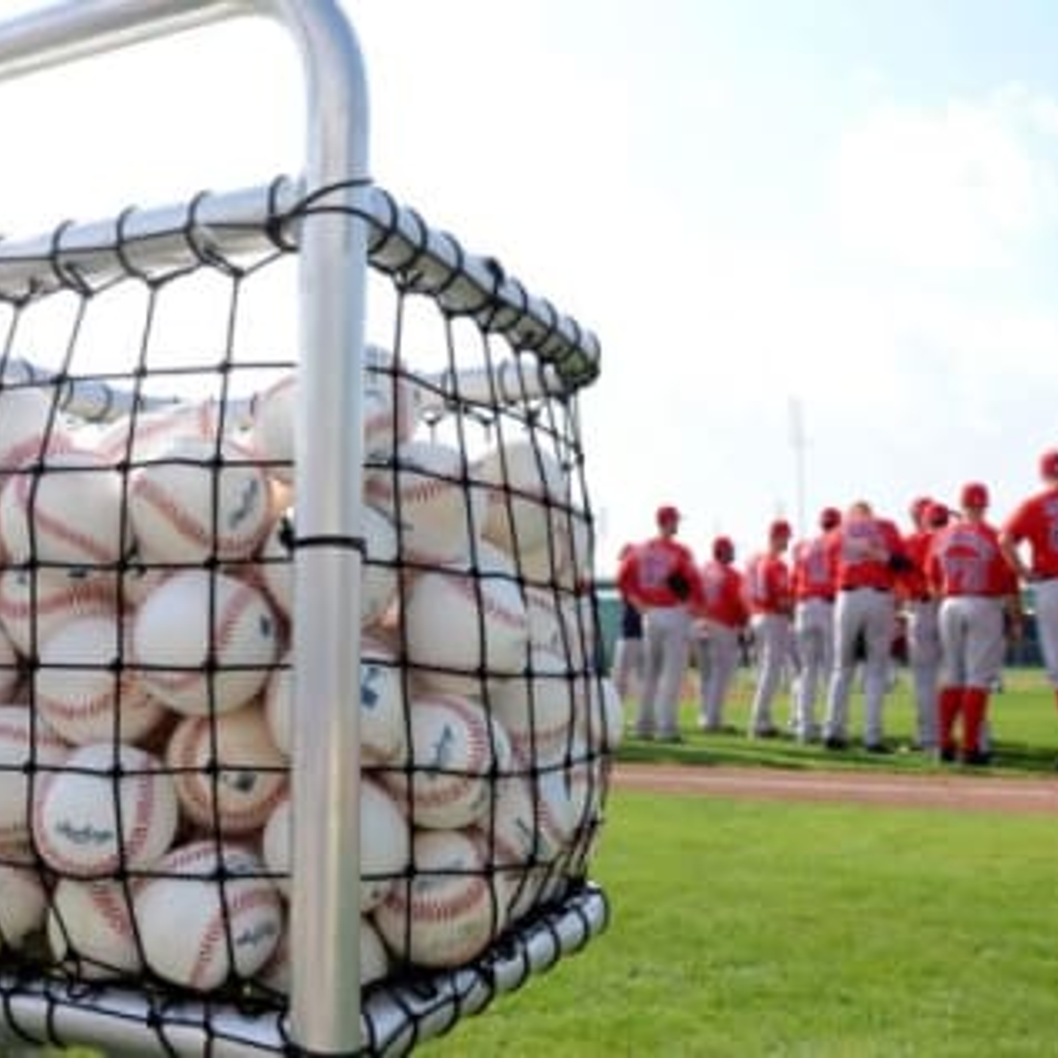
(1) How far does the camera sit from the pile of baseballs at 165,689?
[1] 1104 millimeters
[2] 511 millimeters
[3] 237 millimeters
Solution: 1
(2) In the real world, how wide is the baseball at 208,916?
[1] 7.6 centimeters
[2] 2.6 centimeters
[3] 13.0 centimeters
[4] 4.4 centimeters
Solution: 1
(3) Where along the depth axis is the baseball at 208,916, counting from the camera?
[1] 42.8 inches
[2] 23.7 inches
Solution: 1
